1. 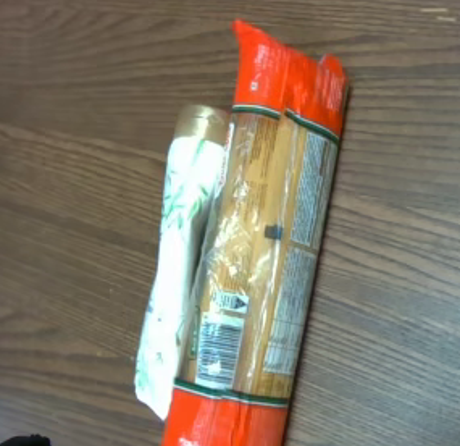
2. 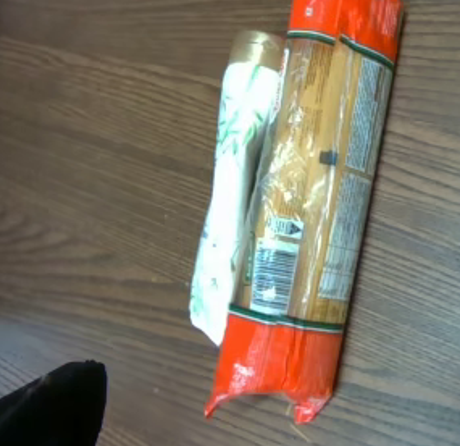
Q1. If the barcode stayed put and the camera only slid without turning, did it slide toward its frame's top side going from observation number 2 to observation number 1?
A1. Yes.

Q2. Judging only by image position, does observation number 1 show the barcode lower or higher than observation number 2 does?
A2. Lower.

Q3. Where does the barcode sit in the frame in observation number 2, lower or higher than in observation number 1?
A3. Higher.

